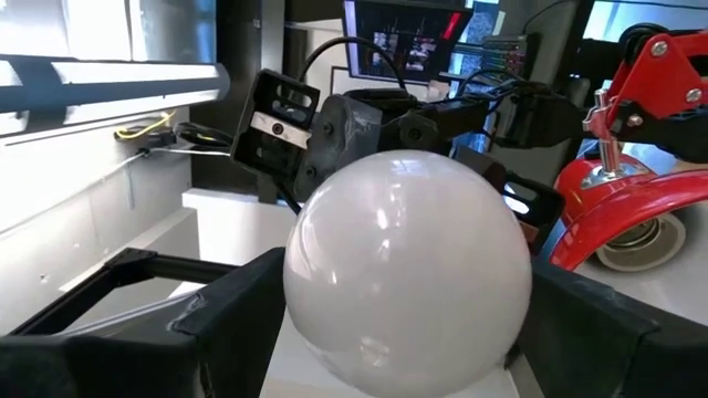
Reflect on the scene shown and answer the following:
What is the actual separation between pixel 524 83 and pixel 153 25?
2448mm

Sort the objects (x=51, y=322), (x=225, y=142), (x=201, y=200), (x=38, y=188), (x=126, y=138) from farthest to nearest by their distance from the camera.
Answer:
(x=201, y=200) → (x=126, y=138) → (x=38, y=188) → (x=51, y=322) → (x=225, y=142)

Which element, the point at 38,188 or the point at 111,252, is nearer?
the point at 38,188

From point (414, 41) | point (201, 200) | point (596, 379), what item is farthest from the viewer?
point (201, 200)

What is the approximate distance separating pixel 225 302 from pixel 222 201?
3.669 metres

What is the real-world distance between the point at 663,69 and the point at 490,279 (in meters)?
0.165

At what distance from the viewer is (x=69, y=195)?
84.63 inches

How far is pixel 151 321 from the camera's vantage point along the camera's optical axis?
0.062 metres

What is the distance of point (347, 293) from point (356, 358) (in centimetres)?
1.5

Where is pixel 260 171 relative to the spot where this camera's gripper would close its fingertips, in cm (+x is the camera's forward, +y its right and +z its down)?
(8.9, -6.6, -3.4)

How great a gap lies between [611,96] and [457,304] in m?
0.167

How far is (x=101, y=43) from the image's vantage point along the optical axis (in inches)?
74.18

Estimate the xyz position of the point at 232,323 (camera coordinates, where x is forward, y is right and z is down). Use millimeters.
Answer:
(70, -25, 24)

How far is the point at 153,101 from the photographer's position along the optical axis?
5.103 feet

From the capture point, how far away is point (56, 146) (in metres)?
2.013

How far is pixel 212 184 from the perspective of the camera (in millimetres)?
3587

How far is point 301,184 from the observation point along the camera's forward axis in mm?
178

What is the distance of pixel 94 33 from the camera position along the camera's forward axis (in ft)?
6.039

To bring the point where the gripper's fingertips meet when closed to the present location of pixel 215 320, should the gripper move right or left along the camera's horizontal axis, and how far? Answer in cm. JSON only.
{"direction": "left", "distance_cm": 3.7}

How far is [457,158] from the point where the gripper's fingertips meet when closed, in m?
0.079

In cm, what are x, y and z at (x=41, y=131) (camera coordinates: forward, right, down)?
(107.5, -96.9, -21.1)

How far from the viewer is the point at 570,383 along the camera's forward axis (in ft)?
0.241

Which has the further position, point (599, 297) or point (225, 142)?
point (225, 142)

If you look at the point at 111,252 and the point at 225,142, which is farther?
the point at 111,252

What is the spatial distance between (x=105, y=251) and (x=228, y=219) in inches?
43.77

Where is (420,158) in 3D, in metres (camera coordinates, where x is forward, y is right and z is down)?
(0.091, 0.015, -0.011)

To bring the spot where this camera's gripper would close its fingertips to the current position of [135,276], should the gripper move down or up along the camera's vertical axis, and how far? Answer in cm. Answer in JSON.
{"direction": "down", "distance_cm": 12.2}
